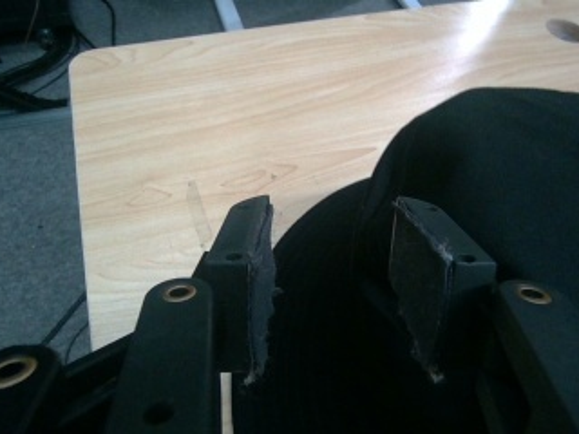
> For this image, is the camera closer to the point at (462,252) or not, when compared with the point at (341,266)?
yes
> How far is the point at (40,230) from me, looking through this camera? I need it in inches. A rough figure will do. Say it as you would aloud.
forty-one inches
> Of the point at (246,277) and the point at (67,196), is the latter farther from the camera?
yes
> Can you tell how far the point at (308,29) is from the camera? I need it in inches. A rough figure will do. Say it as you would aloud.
seventeen inches
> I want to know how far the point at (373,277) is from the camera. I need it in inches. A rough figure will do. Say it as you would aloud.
six inches
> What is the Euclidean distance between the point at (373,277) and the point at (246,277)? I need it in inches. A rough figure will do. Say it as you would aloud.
three inches
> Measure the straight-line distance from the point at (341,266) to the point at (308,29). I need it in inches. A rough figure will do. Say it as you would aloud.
twelve inches
